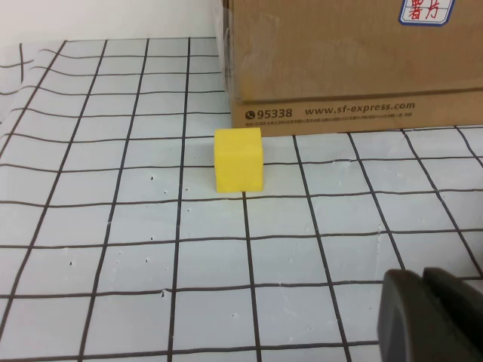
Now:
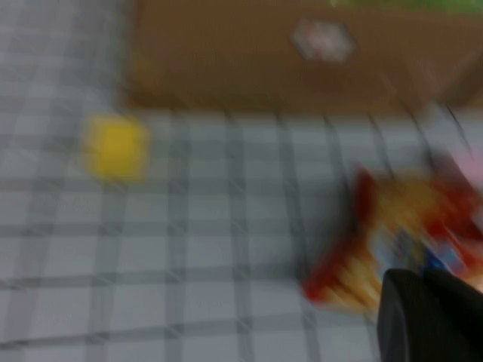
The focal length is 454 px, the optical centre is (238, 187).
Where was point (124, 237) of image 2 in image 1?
[246, 237]
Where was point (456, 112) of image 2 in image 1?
out of view
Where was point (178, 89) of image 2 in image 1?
[288, 93]
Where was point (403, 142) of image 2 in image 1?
out of view
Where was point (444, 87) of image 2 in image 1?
out of view
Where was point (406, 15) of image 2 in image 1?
out of view
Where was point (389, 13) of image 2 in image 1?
out of view
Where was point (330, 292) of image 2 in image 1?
out of view
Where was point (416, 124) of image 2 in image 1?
out of view
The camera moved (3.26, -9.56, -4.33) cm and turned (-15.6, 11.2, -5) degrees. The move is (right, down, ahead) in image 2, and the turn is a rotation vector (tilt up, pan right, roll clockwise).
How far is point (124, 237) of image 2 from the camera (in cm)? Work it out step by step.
Match in image 1: (246, 237)
Lens distortion: small
Corrected for the turn = (246, 237) rotated by (15.6, -11.2, 5) degrees = (157, 109)
Parallax in y = 109 - 237 = -128 px
Pixels from centre = 109 - 187 = -78 px
Depth = (focal length · move down - pixels from centre · move ahead) / parallax = (454 · (-9.56) - (-78) · (-4.33)) / (-128) = (-4340.24 - 337.74) / (-128) = -4677.98 / (-128) = 36.5 cm
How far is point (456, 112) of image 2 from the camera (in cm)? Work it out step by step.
Match in image 1: out of view, so can't triangulate
Depth ≈ 52.5 cm
